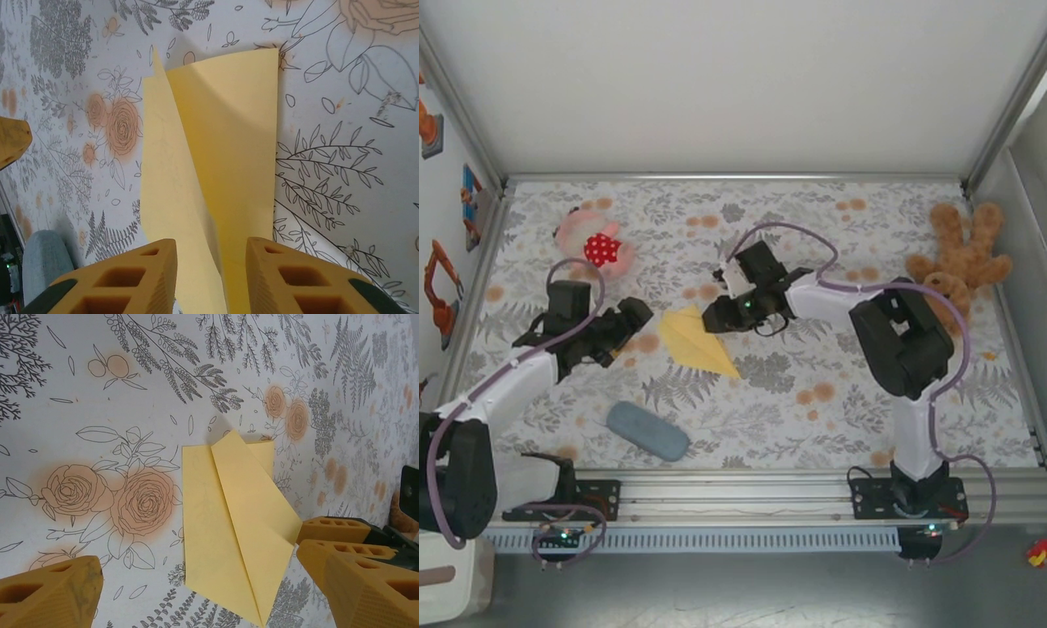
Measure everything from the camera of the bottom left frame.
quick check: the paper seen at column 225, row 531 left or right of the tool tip Right.
